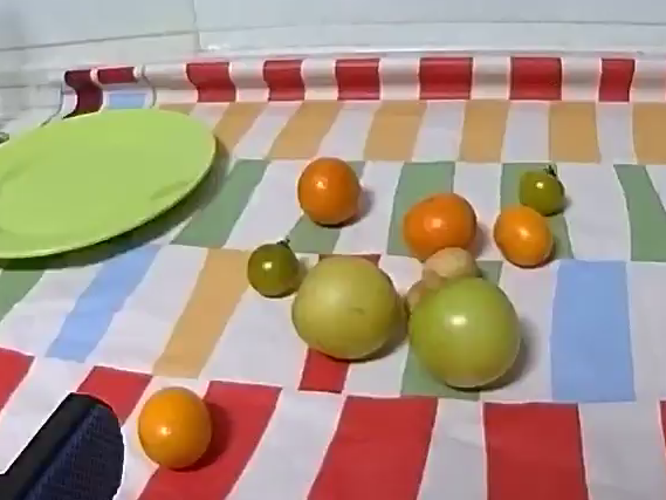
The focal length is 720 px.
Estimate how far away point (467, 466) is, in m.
0.28
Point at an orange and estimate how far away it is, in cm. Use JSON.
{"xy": [443, 220], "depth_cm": 39.4}
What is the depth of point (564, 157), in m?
0.51
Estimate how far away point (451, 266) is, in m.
0.37
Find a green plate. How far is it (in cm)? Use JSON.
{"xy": [71, 184], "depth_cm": 50.4}
